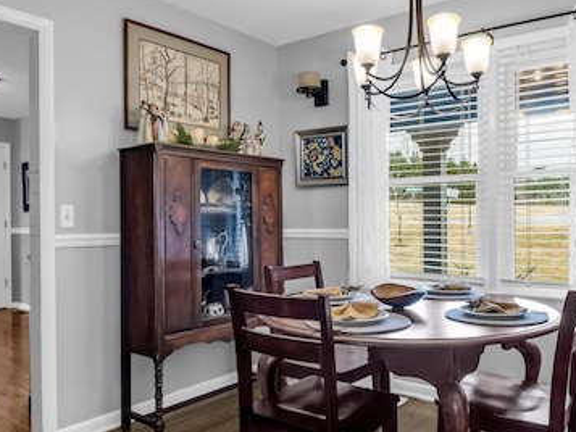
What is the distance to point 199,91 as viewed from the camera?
3456 mm

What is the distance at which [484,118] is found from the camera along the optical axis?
298cm

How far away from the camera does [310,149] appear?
3.80m

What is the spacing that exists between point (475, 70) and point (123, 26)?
201 centimetres

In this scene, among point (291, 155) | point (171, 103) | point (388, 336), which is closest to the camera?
point (388, 336)

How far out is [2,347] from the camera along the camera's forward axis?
491 centimetres

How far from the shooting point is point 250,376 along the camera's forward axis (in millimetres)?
1870

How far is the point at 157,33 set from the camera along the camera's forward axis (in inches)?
127

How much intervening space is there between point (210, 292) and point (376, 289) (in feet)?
3.98

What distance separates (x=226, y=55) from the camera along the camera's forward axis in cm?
363

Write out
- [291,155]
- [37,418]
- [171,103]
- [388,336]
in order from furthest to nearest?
1. [291,155]
2. [171,103]
3. [37,418]
4. [388,336]

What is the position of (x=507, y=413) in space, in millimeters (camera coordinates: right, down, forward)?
(744, 669, 1698)

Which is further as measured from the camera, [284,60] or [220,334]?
[284,60]

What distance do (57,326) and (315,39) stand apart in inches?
98.8

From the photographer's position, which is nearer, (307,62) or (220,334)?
(220,334)

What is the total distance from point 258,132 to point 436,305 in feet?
6.04

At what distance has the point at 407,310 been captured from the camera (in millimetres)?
2022

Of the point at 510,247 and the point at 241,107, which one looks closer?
the point at 510,247

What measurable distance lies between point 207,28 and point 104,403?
2374 mm

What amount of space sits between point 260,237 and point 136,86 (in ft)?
3.74

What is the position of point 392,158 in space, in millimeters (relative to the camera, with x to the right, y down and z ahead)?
(697, -374, 3400)

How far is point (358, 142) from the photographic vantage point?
11.2 ft

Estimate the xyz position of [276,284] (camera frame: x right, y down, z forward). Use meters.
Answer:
(-0.05, 0.33, 2.55)
